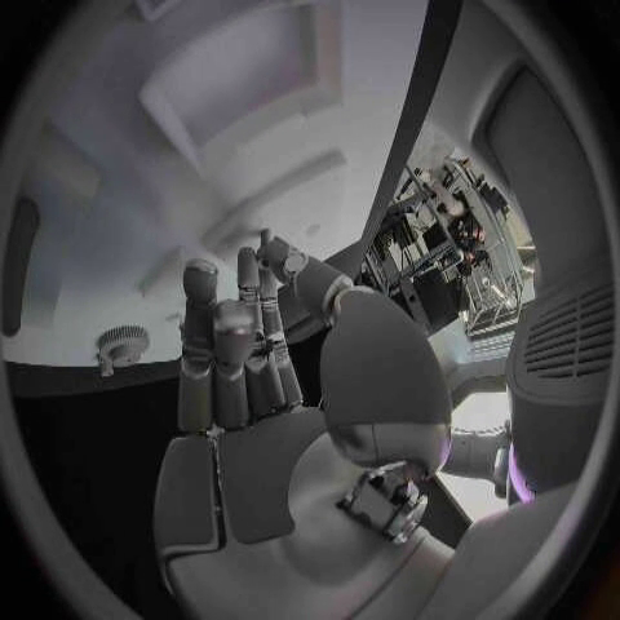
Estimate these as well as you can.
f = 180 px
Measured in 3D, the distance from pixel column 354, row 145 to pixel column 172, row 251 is 13.7 cm.
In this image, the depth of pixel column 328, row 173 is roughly 10.8 cm.
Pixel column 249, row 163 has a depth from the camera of 7.8 cm.
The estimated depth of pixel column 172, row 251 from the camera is 9.6 cm.
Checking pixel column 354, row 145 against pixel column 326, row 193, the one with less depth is pixel column 354, row 145.
